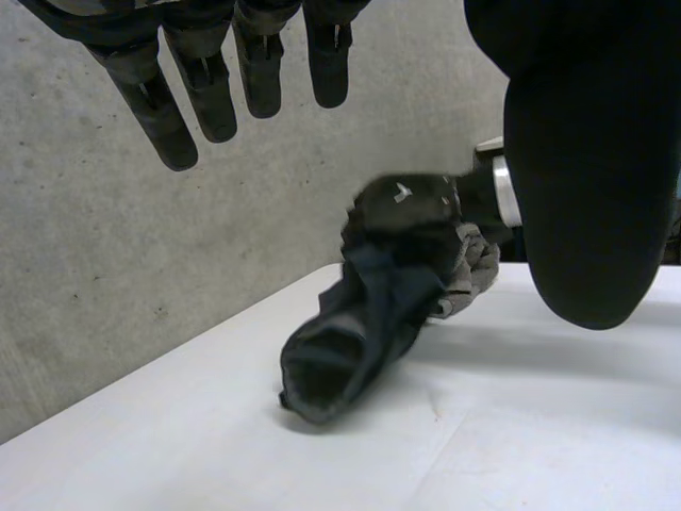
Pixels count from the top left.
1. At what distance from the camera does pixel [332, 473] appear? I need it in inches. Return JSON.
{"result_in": 14.7}
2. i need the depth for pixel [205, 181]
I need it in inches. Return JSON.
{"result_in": 31.4}
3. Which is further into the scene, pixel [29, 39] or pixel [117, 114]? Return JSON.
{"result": "pixel [117, 114]"}
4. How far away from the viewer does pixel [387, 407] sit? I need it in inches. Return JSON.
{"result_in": 17.6}
